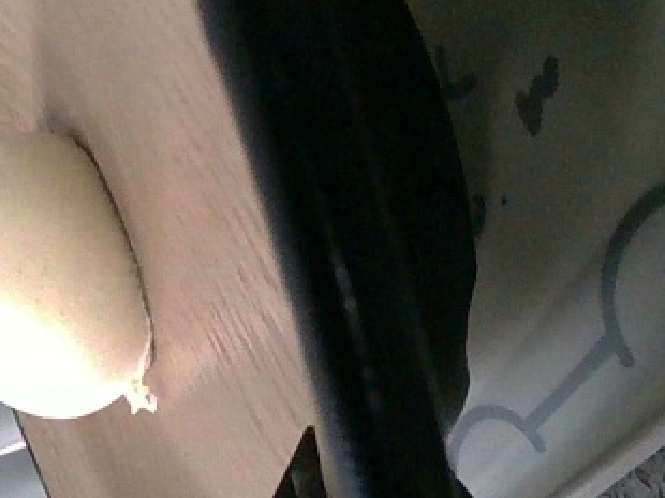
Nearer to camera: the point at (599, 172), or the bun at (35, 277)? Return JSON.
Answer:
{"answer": "point at (599, 172)"}
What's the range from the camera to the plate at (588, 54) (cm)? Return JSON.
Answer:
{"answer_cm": 10.0}
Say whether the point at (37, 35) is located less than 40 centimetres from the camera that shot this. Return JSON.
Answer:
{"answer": true}
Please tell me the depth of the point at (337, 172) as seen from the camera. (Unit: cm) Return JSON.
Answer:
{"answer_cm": 5.1}
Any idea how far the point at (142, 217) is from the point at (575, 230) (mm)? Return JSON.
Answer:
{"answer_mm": 89}
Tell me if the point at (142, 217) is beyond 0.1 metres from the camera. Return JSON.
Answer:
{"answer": true}
